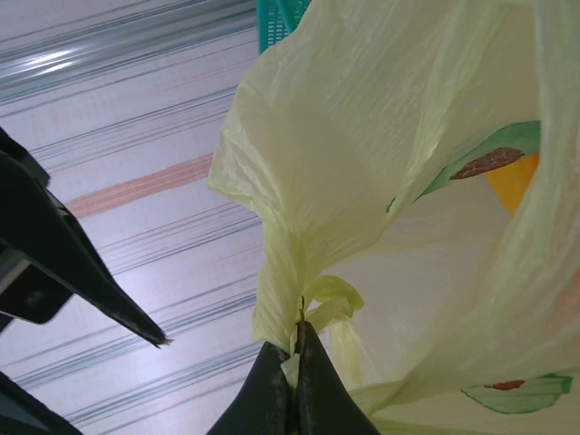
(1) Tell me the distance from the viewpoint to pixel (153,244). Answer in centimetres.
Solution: 65.3 cm
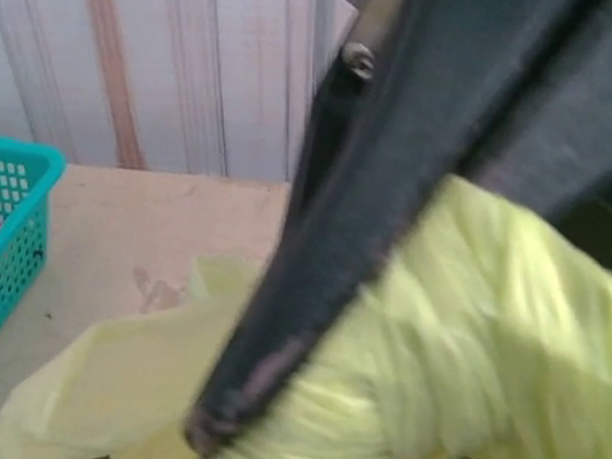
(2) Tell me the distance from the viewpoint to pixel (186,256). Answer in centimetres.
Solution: 59.0 cm
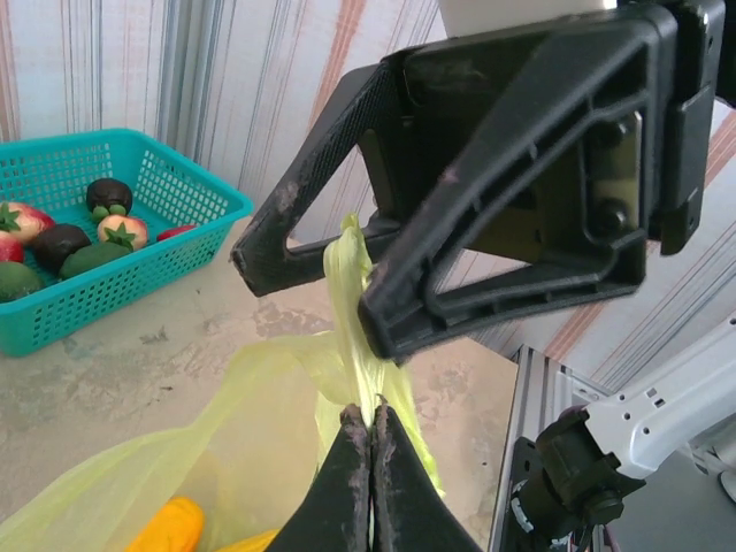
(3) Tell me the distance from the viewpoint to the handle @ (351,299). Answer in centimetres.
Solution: 9.5 cm
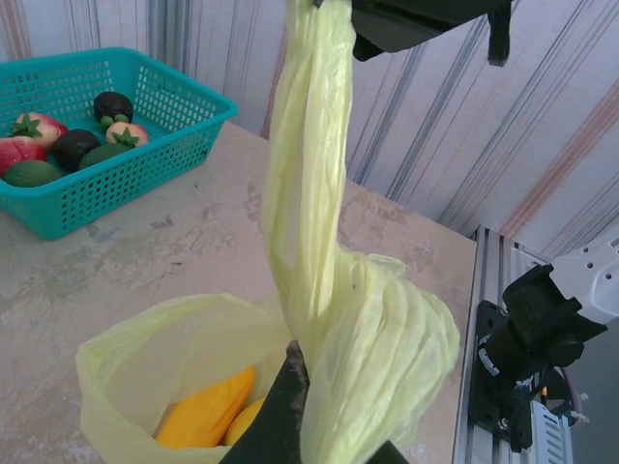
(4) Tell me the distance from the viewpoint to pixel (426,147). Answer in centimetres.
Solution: 69.8 cm
